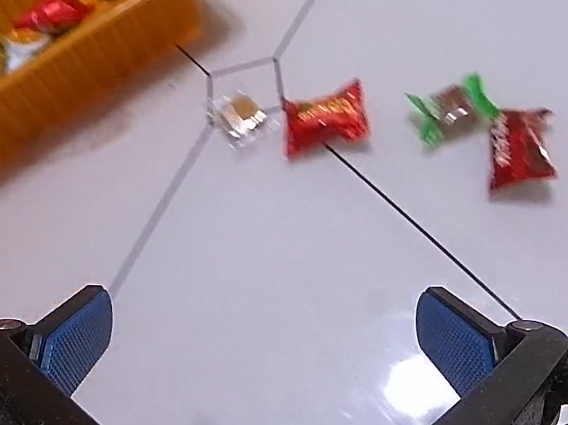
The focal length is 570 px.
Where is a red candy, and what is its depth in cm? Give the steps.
Location: (339, 115)
Edge pixels: (286, 128), (364, 108)
Apparent span = sqrt((364 - 286)^2 + (128 - 108)^2) = 81 px
True span: about 4.2 cm
Depth = focal length * true span / apparent span = 570 * 4.2 / 81 = 29.6 cm
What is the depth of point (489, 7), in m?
0.342
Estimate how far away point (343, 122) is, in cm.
29.3
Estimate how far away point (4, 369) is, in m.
0.075
